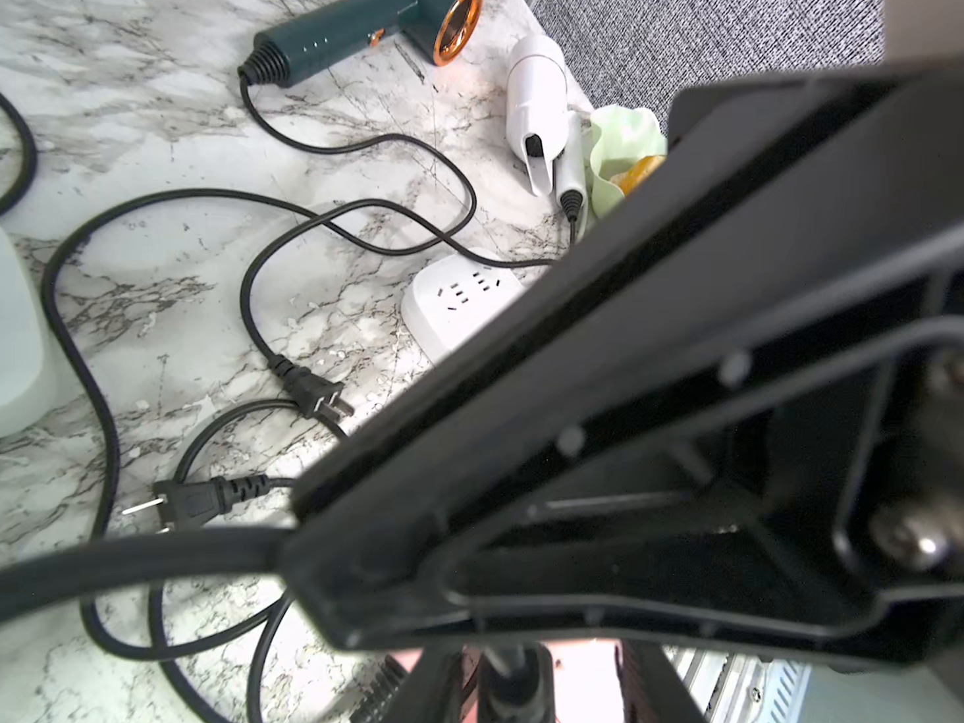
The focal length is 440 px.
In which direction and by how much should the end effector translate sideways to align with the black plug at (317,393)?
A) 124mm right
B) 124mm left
B
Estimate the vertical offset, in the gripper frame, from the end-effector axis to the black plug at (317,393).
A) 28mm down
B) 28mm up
A
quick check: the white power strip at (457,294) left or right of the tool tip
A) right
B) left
B
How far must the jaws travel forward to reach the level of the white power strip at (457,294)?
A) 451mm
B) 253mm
B
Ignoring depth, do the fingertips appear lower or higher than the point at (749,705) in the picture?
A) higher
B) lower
A
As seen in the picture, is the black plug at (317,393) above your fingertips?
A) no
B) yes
B
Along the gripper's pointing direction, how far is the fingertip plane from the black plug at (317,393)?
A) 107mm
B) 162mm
B
